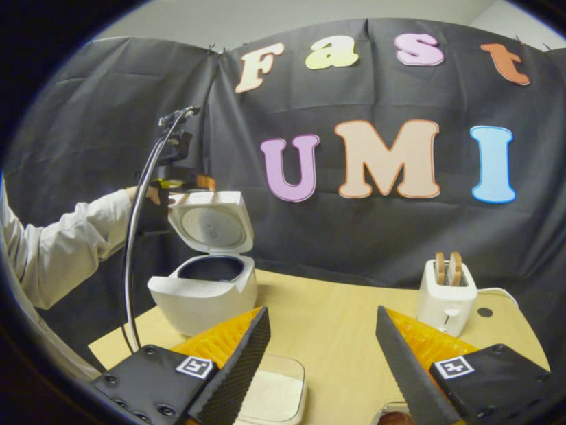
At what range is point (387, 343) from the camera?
0.333 ft

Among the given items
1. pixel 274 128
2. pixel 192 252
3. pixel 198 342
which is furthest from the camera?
pixel 192 252

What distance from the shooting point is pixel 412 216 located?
668mm

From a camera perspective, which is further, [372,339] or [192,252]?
[192,252]

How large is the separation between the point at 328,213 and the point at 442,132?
55.0cm

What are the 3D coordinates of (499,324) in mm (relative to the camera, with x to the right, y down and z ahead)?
(581, 361, 299)

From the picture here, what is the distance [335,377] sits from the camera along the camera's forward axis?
32.0 centimetres

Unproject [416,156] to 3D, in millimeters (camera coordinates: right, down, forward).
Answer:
(434, -223, 614)

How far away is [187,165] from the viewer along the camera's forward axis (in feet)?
3.180

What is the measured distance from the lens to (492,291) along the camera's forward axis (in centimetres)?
45.7

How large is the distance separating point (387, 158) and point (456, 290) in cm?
52.7

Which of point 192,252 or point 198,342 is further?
point 192,252

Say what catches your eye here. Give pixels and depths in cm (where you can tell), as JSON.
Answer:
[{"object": "white toaster", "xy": [446, 299], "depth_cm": 32.7}, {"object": "white rice cooker", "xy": [204, 299], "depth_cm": 41.0}, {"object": "wooden table", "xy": [328, 334], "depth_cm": 46.5}, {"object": "cable", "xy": [127, 266]}]

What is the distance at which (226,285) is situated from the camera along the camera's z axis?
451 millimetres

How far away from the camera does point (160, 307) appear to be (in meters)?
0.423

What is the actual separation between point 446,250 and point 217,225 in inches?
30.91

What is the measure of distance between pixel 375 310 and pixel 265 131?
0.896 metres

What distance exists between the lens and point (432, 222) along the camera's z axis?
0.631 m
